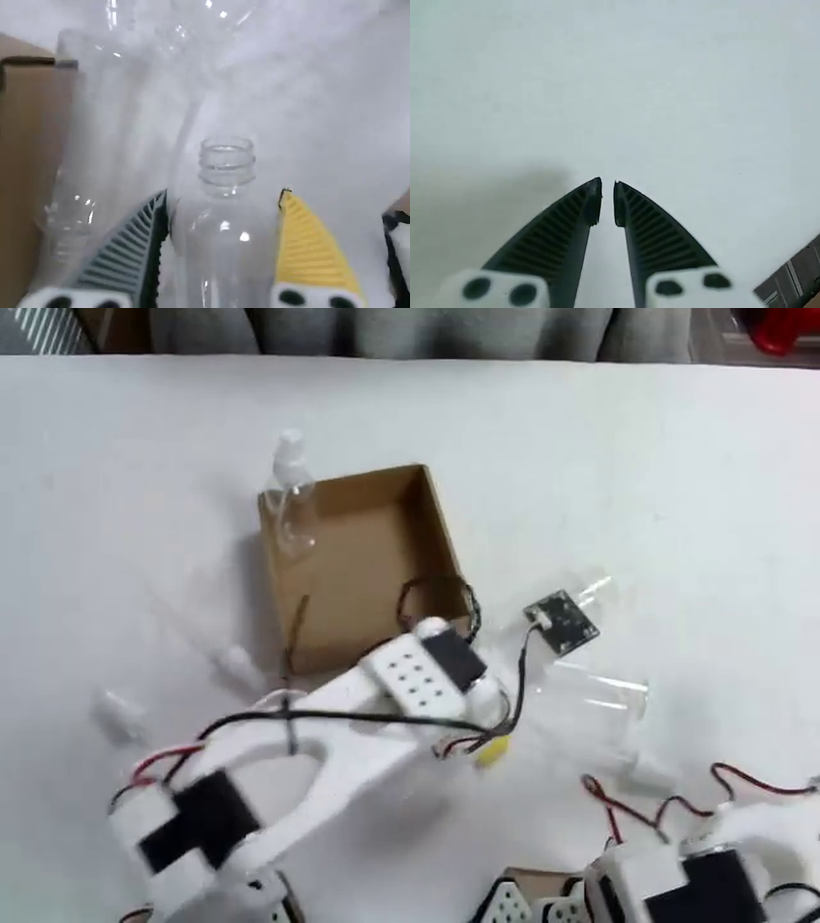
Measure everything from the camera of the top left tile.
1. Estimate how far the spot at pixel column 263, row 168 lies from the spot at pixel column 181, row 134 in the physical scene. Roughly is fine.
5 centimetres
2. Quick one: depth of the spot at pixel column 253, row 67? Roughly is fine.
13 centimetres
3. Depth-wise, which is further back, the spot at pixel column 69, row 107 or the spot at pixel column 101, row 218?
The spot at pixel column 101, row 218
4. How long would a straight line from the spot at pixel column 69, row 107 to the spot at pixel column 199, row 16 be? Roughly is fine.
8 centimetres
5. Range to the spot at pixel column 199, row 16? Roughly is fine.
13 centimetres
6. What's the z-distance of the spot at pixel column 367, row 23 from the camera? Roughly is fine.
13 centimetres
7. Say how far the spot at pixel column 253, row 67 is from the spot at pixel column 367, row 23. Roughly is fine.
5 centimetres
